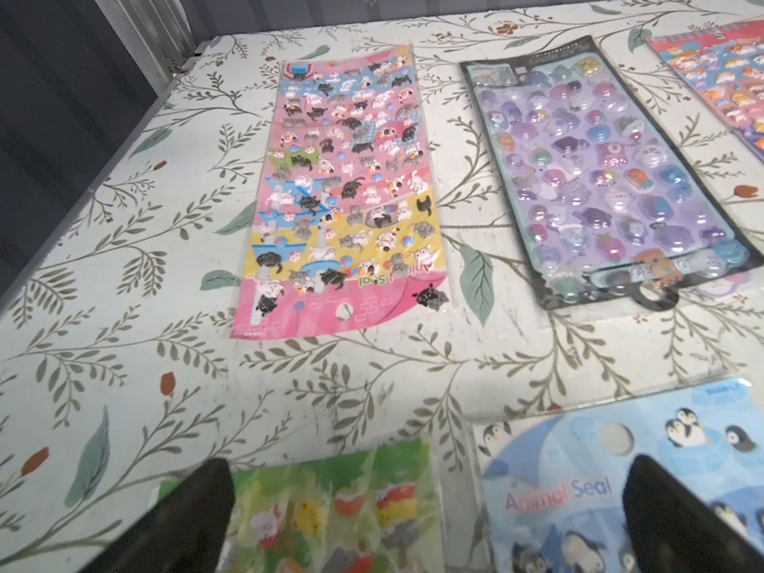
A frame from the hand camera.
Operator: The panda sticker sheet at (x=345, y=263), relative to the gripper: left side or right side?
Robot: left
Operator: Suppose you drive the end effector forward by 30 cm. Would you still come up short of the panda sticker sheet at (x=345, y=263)? Write 1 for yes and 0 for no.
Robot: 0
